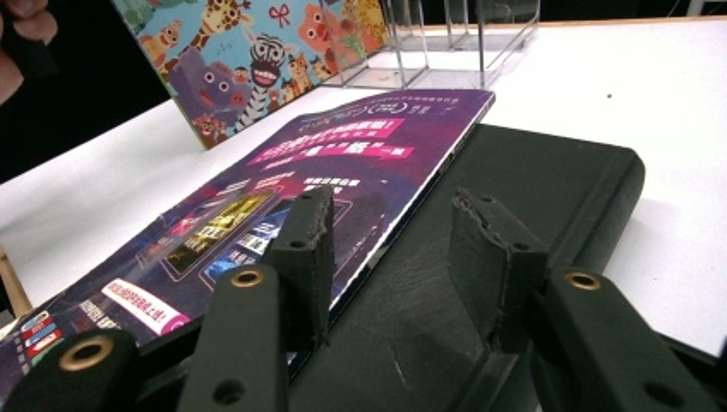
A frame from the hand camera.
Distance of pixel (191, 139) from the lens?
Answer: 15.8 inches
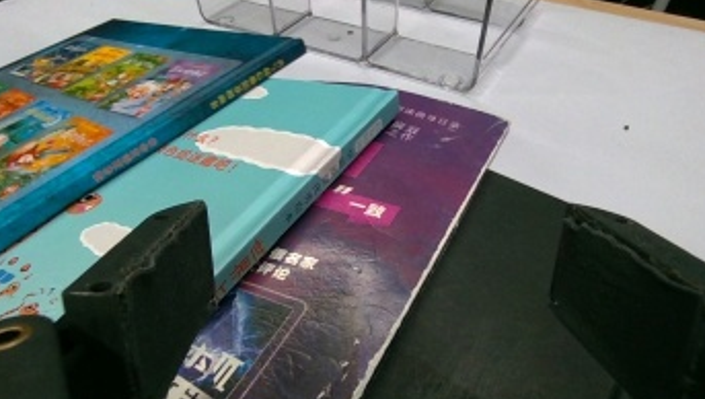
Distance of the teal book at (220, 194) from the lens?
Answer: 6.2 inches
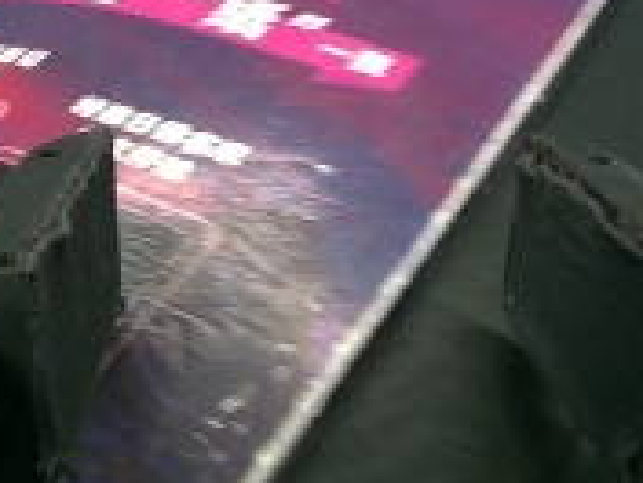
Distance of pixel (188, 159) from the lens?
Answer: 4.8 inches
